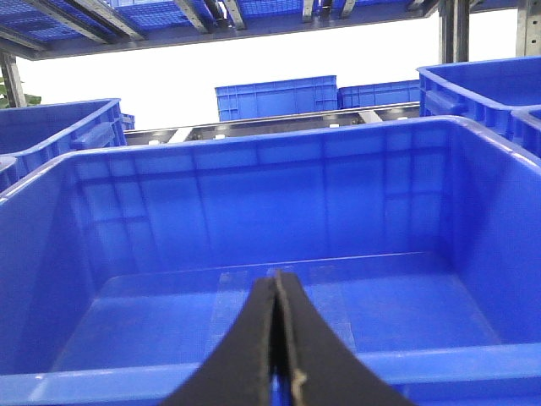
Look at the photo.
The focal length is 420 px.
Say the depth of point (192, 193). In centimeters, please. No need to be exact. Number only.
46
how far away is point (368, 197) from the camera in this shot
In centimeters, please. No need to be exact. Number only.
46
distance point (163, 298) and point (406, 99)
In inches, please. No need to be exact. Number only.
62
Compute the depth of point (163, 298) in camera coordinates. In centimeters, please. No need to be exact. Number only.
46
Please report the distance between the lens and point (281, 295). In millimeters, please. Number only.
99
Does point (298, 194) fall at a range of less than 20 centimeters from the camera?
Nope
